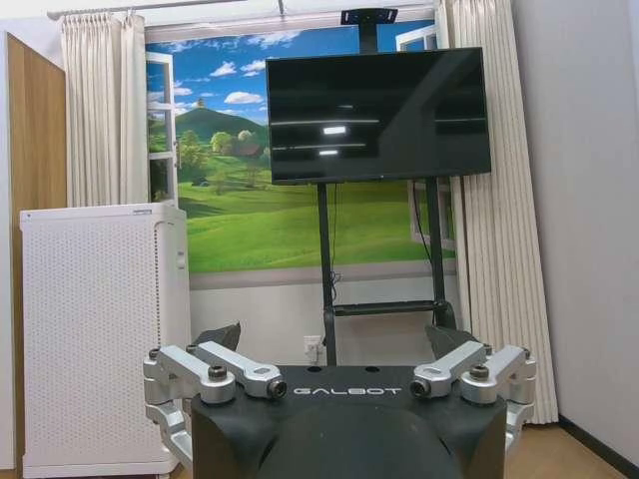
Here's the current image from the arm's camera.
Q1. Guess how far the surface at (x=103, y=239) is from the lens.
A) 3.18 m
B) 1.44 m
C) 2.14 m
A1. B)

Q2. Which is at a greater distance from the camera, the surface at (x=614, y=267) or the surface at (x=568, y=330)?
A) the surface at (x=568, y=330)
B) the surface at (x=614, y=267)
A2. A)

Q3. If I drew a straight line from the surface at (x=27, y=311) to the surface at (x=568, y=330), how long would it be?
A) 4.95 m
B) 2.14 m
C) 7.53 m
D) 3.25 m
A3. B)

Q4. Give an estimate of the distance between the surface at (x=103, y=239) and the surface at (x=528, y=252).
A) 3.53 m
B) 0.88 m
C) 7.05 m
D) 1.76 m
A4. D)

